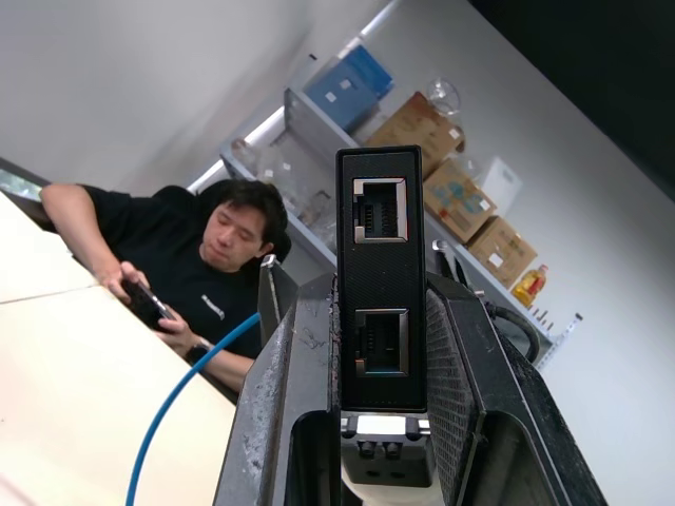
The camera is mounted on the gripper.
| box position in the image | (x=380, y=277) |
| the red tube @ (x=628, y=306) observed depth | Not in the image |
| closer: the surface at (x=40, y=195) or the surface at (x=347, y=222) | The surface at (x=347, y=222) |
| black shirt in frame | Yes |
